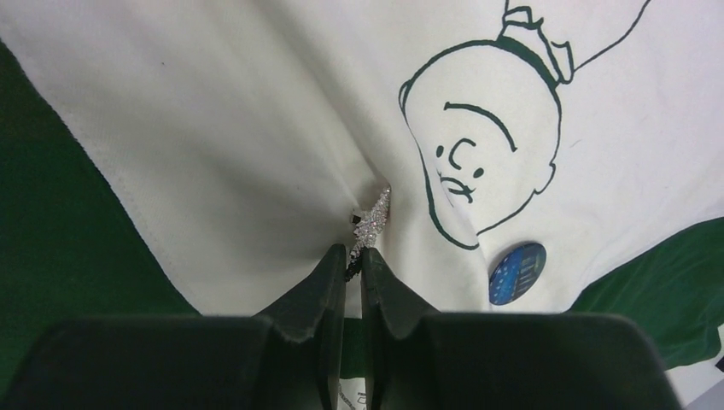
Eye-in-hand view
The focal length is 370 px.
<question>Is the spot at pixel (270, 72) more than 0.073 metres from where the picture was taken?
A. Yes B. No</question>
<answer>A.</answer>
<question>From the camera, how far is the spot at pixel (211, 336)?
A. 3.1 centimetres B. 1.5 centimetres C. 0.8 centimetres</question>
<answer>A.</answer>
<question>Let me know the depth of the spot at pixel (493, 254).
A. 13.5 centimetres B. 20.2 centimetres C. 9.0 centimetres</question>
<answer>B.</answer>
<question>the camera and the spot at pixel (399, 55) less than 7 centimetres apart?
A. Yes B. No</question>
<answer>B.</answer>
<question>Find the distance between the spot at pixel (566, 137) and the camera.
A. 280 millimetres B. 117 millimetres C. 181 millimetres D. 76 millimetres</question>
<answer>C.</answer>
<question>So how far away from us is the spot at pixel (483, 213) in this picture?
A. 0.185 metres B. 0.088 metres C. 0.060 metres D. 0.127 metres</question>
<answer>A.</answer>
